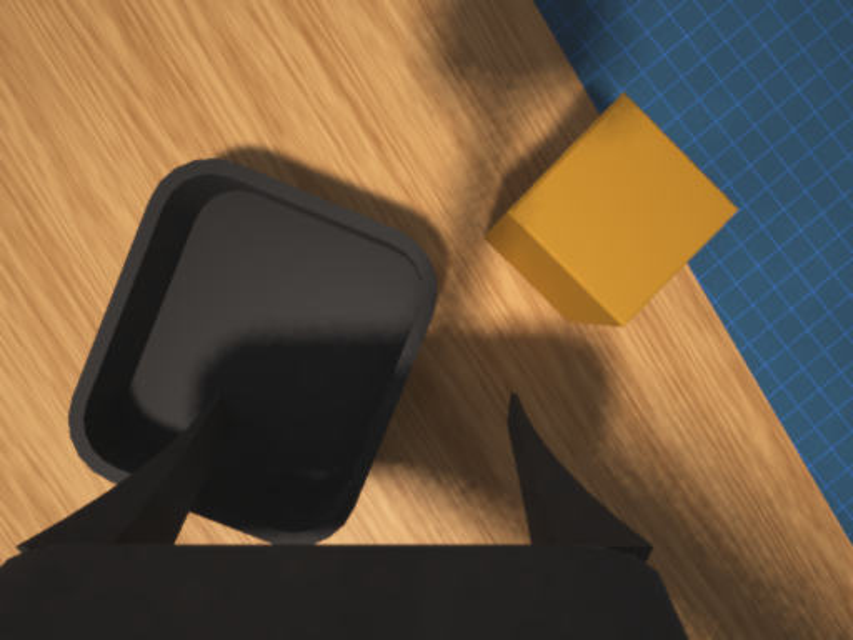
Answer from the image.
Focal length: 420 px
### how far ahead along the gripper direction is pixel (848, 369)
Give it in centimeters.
1.9 centimetres

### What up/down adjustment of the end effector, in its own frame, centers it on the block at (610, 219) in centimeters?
up by 7.1 centimetres

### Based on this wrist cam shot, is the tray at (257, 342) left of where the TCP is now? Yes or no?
yes

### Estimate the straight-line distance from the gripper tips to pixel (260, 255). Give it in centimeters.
7.0 centimetres

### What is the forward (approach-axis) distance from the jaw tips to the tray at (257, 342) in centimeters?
1.7 centimetres

